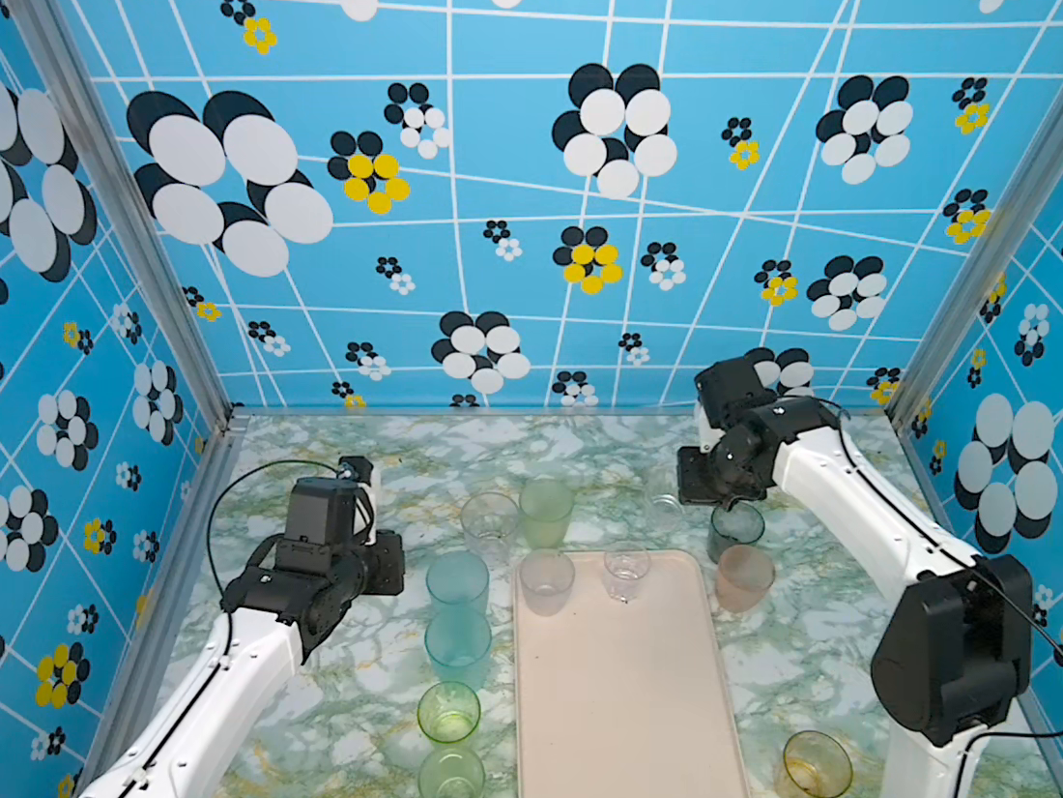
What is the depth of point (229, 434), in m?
1.237
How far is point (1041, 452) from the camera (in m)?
0.938
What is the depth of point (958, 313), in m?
1.074
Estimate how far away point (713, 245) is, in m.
1.037
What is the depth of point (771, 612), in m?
0.984
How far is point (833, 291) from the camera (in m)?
1.094
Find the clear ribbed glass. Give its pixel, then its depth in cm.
(623, 565), 99.5 cm
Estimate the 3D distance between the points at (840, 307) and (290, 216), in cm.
83.5
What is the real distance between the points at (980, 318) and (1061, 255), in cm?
16.3
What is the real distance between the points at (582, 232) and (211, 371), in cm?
65.6
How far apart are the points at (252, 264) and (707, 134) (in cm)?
66.4
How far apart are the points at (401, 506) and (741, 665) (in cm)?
54.2
